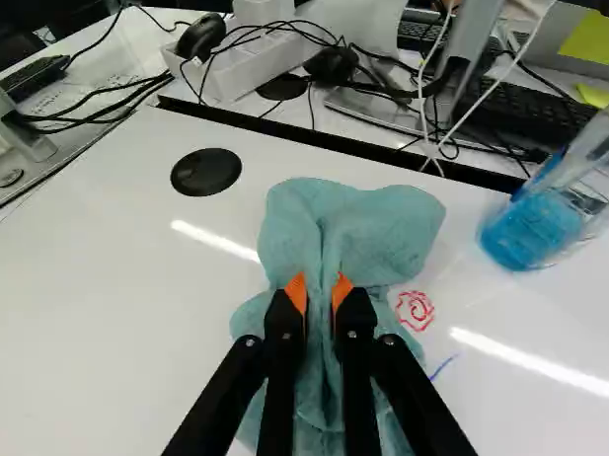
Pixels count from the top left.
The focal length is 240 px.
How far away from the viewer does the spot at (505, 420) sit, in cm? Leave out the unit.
15.4
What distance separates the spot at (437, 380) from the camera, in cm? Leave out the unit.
17.3
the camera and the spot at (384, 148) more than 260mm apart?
Yes
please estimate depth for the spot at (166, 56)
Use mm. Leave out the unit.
427
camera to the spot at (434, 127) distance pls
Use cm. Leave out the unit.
32.0
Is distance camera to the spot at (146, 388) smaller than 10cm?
No
